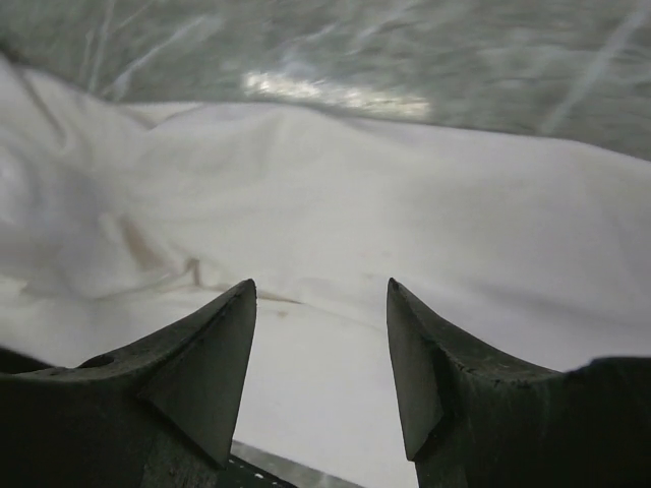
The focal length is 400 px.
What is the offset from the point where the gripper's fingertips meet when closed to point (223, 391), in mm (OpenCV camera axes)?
(-24, 22, -43)

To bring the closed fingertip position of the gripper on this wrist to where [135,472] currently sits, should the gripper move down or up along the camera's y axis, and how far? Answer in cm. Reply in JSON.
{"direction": "down", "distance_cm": 2.0}

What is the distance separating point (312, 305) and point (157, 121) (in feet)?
0.561

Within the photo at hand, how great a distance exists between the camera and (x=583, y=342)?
21.0cm

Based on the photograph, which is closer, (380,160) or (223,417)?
(223,417)

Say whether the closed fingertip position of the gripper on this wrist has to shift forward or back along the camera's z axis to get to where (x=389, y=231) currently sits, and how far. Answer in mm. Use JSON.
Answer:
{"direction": "forward", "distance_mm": 86}

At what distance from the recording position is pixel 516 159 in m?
0.206

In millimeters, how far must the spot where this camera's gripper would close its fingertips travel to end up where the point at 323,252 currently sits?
104

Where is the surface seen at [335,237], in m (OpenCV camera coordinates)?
(0.001, -0.003, 0.248)

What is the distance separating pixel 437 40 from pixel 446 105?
34 mm

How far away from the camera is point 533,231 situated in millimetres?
209

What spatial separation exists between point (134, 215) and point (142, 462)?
0.890 ft

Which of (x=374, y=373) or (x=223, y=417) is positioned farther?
(x=374, y=373)

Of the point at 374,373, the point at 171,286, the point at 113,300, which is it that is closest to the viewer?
the point at 374,373

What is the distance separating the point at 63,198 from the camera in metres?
0.326

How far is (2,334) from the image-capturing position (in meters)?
0.372

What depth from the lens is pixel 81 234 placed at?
1.075ft

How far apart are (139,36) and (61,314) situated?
0.247 m

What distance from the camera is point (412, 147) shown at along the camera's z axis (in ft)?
0.731

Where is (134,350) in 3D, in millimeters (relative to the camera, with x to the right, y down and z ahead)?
(-42, 23, 84)

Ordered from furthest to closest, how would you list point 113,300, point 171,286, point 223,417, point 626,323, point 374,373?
point 113,300, point 171,286, point 374,373, point 626,323, point 223,417

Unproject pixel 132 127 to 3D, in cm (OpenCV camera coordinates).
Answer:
(-14.6, -8.3, 28.8)

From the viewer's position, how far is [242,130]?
0.258 meters

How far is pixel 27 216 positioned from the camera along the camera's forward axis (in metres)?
0.344

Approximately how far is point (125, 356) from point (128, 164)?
257 millimetres

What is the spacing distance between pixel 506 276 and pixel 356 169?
0.103 metres
